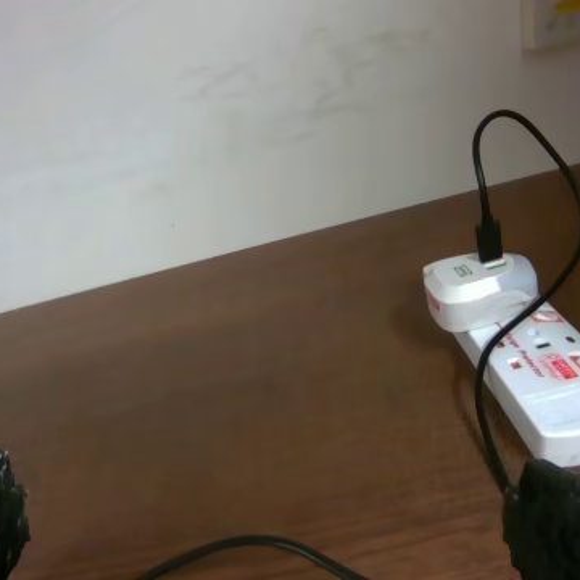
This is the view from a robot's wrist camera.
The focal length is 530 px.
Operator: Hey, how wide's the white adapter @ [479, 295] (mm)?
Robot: 70
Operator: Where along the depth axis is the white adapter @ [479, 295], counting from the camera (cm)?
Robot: 34.4
